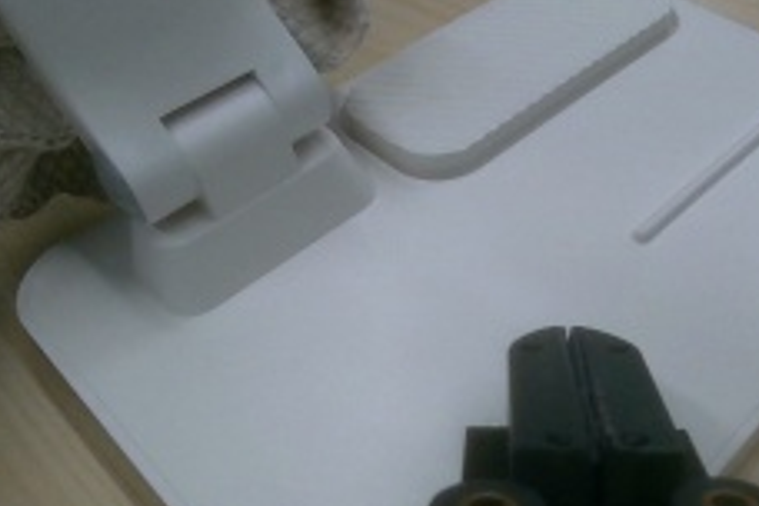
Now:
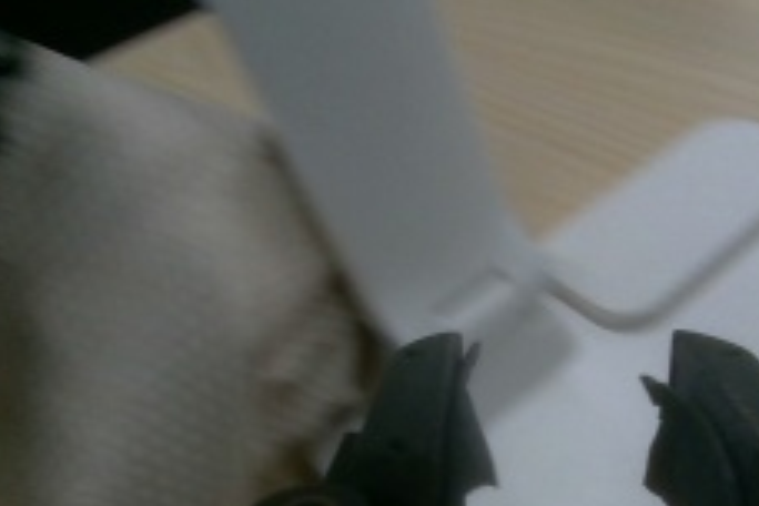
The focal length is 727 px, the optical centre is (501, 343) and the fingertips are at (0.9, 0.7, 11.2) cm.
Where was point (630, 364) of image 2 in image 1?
[435, 217]
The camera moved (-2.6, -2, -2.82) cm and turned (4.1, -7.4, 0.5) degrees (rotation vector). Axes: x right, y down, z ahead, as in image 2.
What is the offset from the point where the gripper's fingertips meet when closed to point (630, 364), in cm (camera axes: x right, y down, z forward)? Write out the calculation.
Same point in image 1: (435, 217)
Lens distortion: small
Without the rotation = (435, 217) rotated by (-4.1, 7.4, -0.5) degrees = (528, 271)
Shift in x = 528 - 630 = -102 px
Pixels from centre = 528 - 501 = 27 px
Depth = (focal length · move right - pixels from centre · move ahead) / shift = (727 · (-2.6) - 27 · (-2.82)) / (-102) = (-1890.2 - (-76.14)) / (-102) = -1814.06 / (-102) = 17.8 cm
Right of the camera = (x - centre x) · depth / focal length = (630 - 501) · 17.8 / 727 = 3.2 cm
Down from the camera = (y - centre y) · depth / focal length = (364 - 343) · 17.8 / 727 = 0.5 cm
From the fingertips = (right, down, depth) - fingertips = (3.2, 0.5, 17.8) - (0.9, 0.7, 11.2) = (2.3, -0.2, 6.6) cm
Between the fingers? no
